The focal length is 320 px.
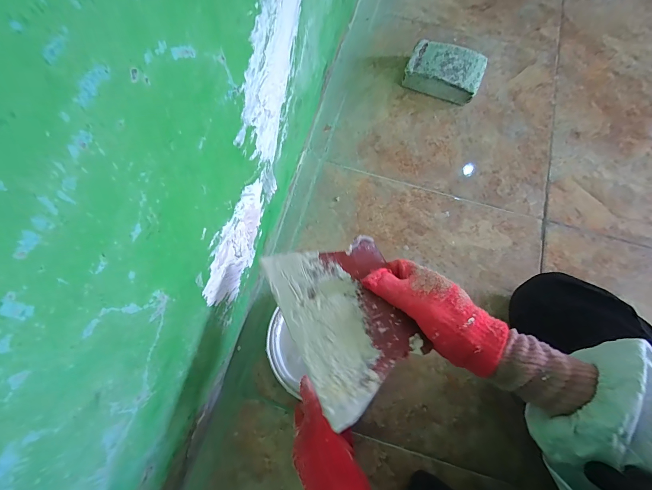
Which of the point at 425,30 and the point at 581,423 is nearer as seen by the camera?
the point at 581,423

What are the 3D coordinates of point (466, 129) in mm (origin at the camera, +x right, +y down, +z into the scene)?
(268, -220, 610)

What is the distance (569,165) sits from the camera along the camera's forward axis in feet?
1.928

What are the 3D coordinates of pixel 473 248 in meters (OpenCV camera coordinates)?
(0.246, 0.005, 0.533)

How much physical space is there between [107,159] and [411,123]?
56.7 centimetres

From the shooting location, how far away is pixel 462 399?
457 millimetres

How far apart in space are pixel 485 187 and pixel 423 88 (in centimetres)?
22.9

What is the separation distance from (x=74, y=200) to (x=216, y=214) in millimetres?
145

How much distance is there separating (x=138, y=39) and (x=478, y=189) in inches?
21.76

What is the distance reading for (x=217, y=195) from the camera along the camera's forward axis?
283 millimetres

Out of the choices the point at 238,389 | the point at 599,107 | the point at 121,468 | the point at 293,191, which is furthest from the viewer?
the point at 599,107

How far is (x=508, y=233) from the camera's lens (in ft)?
1.787

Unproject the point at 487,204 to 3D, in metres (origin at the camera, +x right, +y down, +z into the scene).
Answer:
(0.284, -0.070, 0.561)

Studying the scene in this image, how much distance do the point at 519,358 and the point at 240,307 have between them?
328 mm

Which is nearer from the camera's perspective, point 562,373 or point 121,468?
point 121,468

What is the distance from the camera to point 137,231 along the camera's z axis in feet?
0.630

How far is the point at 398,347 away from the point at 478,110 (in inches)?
20.93

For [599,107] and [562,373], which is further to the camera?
[599,107]

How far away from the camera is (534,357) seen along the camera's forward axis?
280 mm

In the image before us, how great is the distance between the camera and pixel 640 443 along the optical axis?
0.248m

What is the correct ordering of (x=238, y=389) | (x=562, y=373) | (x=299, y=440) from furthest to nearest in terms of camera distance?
(x=238, y=389) → (x=299, y=440) → (x=562, y=373)

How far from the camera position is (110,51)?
0.463 ft

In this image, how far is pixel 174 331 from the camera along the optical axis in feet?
0.893
